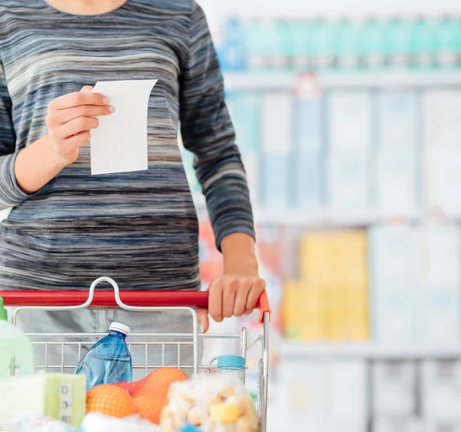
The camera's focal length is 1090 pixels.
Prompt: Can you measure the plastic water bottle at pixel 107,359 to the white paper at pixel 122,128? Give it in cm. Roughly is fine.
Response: The distance is about 36 centimeters.

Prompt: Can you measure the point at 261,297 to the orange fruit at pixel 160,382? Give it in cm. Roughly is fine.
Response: The distance is about 23 centimeters.

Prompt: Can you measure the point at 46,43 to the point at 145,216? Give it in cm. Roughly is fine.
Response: The distance is about 35 centimeters.

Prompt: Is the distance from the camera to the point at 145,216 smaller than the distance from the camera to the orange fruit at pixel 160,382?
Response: nope

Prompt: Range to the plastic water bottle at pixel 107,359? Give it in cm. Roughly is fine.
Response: Roughly 161 centimeters from the viewpoint.

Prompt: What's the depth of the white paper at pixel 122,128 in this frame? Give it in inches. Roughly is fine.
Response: About 66 inches.

